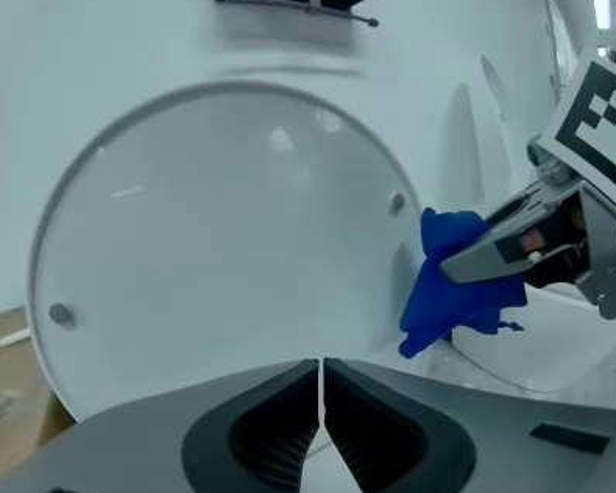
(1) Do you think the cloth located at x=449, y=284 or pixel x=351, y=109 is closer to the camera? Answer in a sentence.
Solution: The cloth located at x=449, y=284 is closer to the camera.
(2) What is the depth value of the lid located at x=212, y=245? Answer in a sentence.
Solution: That's 6.2 inches.
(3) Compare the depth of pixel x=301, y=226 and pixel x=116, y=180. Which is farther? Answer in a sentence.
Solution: It's pixel x=301, y=226.
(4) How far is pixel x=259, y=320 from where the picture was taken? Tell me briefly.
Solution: Somewhere near 7.3 inches.
